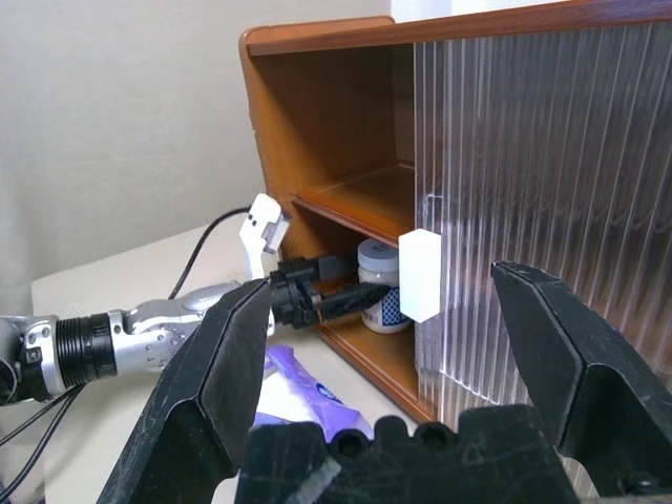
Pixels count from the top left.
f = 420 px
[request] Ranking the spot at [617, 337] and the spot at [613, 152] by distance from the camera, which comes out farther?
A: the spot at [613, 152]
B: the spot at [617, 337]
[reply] A
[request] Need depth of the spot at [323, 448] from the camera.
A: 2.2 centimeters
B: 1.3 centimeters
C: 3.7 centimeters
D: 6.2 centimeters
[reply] D
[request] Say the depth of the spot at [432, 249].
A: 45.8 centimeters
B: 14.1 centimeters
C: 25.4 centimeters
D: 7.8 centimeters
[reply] C
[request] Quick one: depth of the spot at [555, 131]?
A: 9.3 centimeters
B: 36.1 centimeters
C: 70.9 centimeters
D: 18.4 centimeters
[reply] D
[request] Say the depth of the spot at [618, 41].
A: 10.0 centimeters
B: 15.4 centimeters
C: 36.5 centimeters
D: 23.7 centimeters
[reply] B
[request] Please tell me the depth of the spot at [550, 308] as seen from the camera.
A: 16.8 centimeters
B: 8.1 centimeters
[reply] B
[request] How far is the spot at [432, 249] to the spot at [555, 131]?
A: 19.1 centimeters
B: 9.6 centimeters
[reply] B
